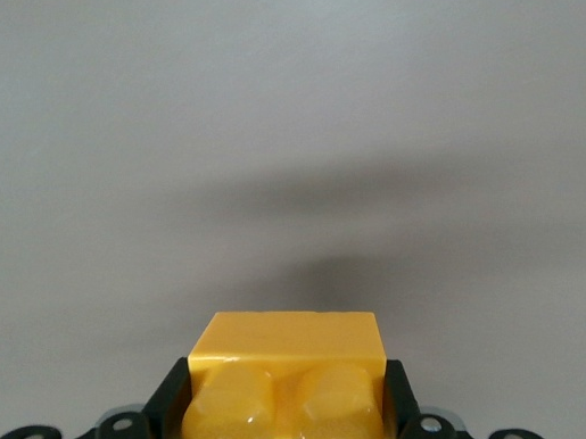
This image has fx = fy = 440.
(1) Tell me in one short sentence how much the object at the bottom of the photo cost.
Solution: I can't tell its price from the photo.
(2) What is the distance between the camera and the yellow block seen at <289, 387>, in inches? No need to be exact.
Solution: Looks like 5 in.
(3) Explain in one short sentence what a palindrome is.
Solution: A palindrome is a word or phrase that reads the same forwards and backwards.
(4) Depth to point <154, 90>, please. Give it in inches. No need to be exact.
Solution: It's 11 in away.
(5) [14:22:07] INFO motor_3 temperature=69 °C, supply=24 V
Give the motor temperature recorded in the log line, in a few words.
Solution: 69 °C
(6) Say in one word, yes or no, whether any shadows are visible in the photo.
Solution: Yes
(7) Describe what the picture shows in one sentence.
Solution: A glossy yellow block-like object with two rounded bumps sits between black brackets at the bottom edge, in front of a plain grey surface with soft dark shadows.
